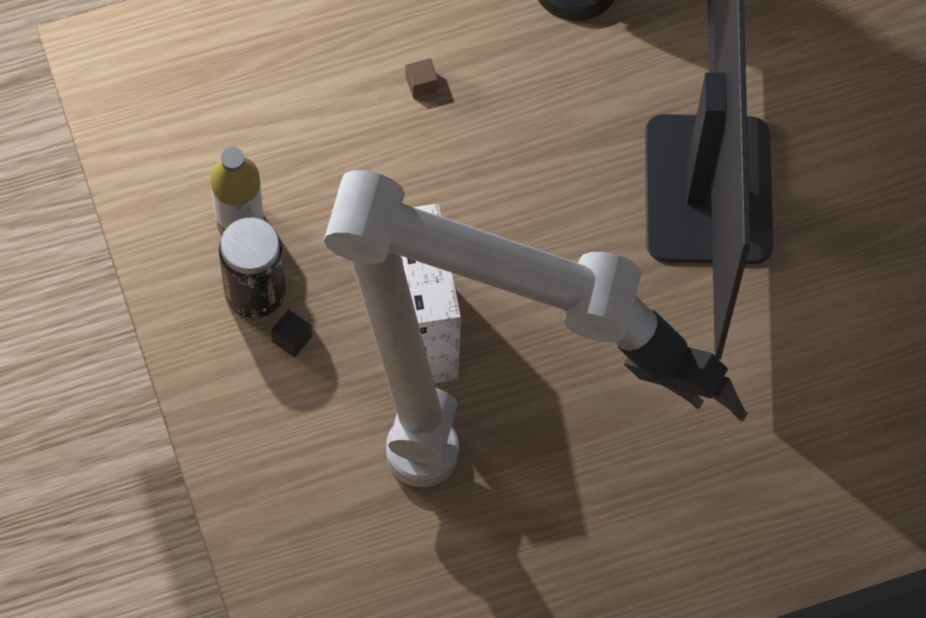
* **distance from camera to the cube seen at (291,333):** 3.81 metres
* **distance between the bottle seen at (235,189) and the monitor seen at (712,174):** 0.63 metres
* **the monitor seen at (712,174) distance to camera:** 3.84 metres
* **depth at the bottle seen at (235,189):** 3.77 metres
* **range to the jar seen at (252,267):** 3.72 metres
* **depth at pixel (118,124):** 3.97 metres
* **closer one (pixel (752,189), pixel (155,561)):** Pixel (752,189)
